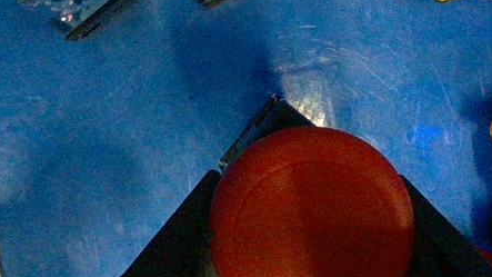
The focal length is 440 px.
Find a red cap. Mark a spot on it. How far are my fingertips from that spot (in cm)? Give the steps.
Where the fingertips would meet: pixel (303, 183), depth ≈ 10.2 cm
Red cap: pixel (312, 211), depth ≈ 7.7 cm
Ahead = object depth - fingertip depth = 7.7 - 10.2 = -2.5 cm
Right of the fingertips ≈ 0.0 cm
Down from the fingertips ≈ 0.0 cm
Straight-line distance = √(ahead² + right² + down²) = √((-2.5)² + 0.0² + 0.0²) = 2.5 cm
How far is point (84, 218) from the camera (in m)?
0.152
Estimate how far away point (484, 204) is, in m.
0.171
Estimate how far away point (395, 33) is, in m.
0.163
